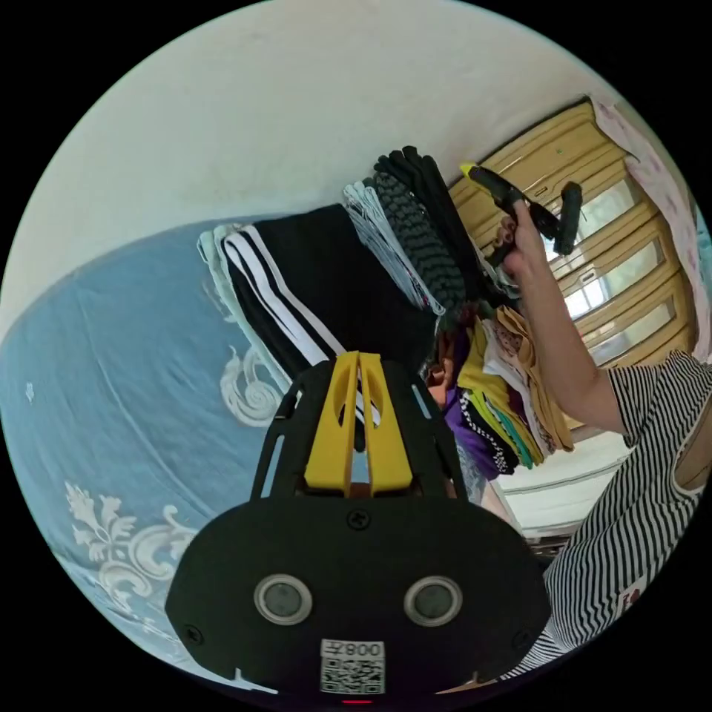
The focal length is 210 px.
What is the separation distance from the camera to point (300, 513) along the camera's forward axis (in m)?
0.048

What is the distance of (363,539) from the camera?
4.2 cm

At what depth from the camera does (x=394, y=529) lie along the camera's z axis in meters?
0.044

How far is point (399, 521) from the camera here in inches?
1.81

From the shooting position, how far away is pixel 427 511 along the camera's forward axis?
0.157 ft

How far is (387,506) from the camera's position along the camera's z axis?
0.050 m

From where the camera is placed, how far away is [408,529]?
44mm
